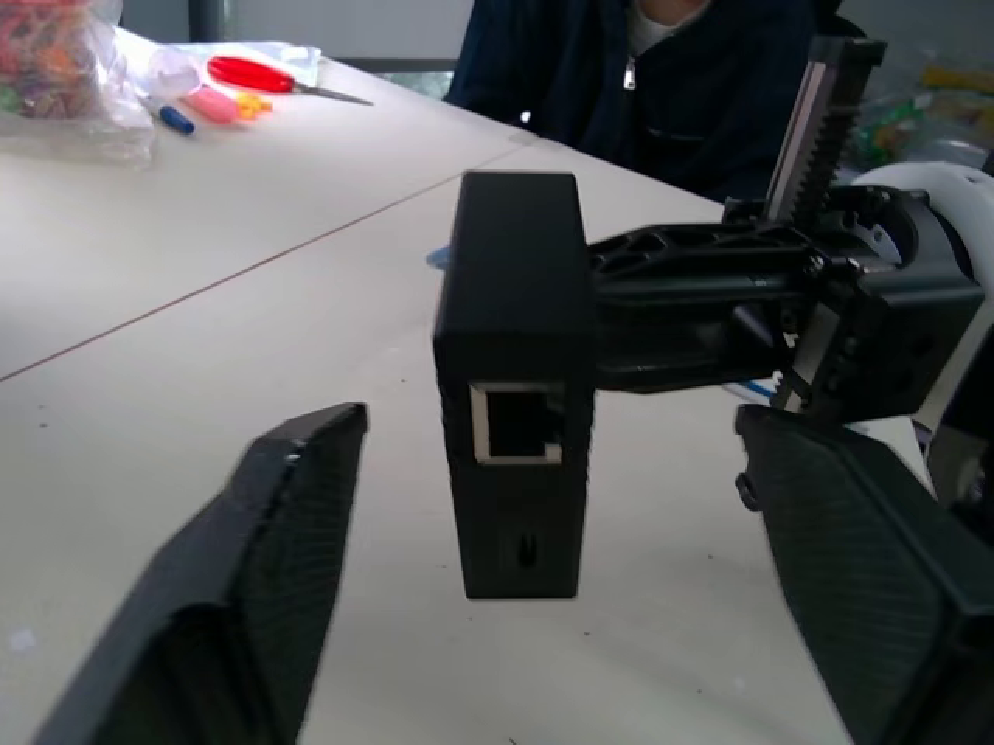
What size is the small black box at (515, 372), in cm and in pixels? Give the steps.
Actual size ≈ 7.9 cm
Opposite edges: (515, 174), (515, 596)
Size in the image = 596 − 174 = 422 px
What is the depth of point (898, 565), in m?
0.06
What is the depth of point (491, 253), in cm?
9.9
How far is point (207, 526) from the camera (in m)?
0.07
